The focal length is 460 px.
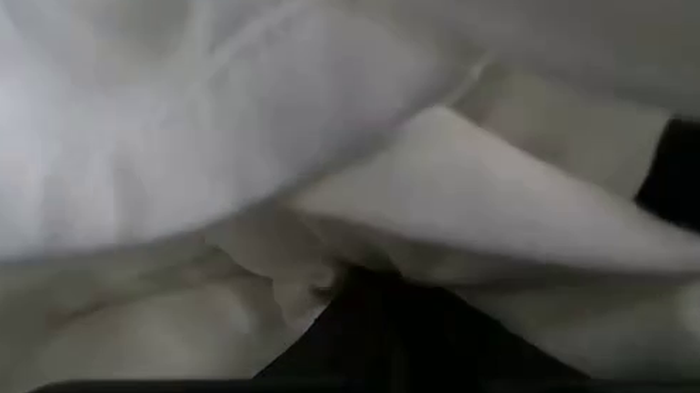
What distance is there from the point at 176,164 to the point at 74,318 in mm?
53

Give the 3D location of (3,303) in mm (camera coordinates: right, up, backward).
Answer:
(-97, -30, -126)

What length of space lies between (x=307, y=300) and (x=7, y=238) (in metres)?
0.087

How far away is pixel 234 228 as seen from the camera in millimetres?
122

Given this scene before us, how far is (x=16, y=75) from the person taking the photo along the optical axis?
0.139m

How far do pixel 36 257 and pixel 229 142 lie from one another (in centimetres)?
6.4

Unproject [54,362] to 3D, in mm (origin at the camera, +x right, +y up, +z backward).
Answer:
(-82, -46, -125)

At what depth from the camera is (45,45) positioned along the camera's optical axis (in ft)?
0.453

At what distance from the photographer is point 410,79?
0.118 metres

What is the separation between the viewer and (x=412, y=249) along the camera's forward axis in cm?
11.0

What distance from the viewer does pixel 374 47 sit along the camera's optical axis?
119 millimetres

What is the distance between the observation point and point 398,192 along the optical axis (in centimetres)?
11.3

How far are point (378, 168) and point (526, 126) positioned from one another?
41 mm

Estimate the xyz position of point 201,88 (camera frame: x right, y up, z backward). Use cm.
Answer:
(-4.1, 3.0, -12.7)

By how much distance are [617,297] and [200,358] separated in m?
0.105

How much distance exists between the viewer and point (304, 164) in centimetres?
11.9

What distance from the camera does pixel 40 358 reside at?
12.7cm
